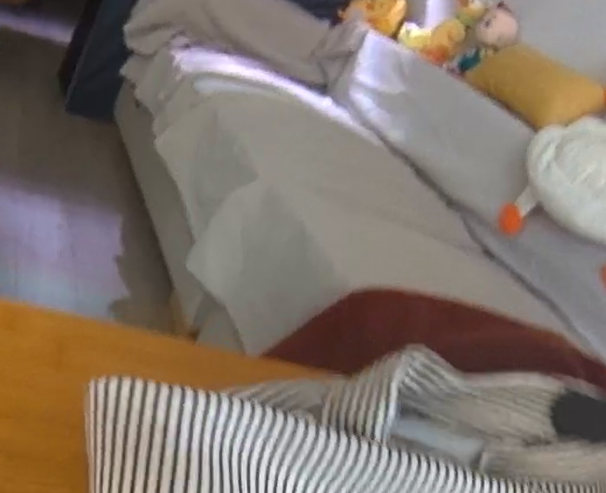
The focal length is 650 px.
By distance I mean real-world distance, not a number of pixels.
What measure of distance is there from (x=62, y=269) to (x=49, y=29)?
2.39 metres

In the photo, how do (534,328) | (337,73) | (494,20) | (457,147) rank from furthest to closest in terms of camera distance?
1. (337,73)
2. (494,20)
3. (457,147)
4. (534,328)

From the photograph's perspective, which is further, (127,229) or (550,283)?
(127,229)

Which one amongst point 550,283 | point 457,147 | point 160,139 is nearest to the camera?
point 550,283

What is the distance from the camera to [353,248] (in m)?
0.92

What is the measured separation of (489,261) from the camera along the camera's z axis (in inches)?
49.41

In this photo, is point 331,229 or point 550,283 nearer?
point 331,229

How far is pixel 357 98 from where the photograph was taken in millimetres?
1973

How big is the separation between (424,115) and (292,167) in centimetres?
71.2

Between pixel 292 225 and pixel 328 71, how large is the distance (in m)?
1.26

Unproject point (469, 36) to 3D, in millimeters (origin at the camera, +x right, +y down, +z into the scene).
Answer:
(532, -649, 1907)

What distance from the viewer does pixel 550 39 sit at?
67.78 inches

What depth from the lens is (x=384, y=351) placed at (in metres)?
0.70

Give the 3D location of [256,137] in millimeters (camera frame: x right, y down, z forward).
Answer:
(-84, -209, 1243)

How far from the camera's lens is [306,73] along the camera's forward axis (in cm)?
206.4

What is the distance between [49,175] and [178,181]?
20.35 inches

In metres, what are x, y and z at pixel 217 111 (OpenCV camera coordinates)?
(-0.168, -0.281, 1.327)

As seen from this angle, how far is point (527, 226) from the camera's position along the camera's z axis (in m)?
1.32

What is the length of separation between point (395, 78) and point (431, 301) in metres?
1.27

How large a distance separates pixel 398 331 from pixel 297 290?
0.22m

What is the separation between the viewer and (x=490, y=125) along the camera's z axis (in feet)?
5.07

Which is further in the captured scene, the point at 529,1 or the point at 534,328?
the point at 529,1

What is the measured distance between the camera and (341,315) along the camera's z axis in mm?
767
